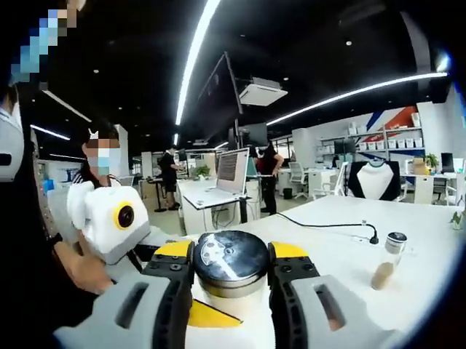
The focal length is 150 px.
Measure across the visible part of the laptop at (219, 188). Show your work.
True size ≈ 33.9 cm
Edges: (200, 209), (248, 159)
Size in pixels = √((248 − 200)² + (209 − 159)²) = 69 px
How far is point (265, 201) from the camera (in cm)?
252.8
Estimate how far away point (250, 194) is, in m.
2.24
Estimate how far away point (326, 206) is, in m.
0.79
